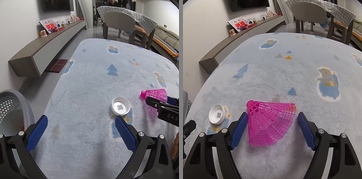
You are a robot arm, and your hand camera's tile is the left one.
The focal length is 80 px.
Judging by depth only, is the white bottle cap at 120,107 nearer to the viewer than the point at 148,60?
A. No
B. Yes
B.
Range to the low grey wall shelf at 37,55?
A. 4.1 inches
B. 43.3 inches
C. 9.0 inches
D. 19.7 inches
D.
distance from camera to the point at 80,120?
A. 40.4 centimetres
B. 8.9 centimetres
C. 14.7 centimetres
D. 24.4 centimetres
C.
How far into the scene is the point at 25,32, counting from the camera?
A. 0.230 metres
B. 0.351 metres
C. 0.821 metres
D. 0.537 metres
D.
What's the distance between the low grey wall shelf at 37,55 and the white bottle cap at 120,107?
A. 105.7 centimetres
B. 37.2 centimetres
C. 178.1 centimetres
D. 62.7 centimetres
D.
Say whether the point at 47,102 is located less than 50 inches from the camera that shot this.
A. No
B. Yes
B.
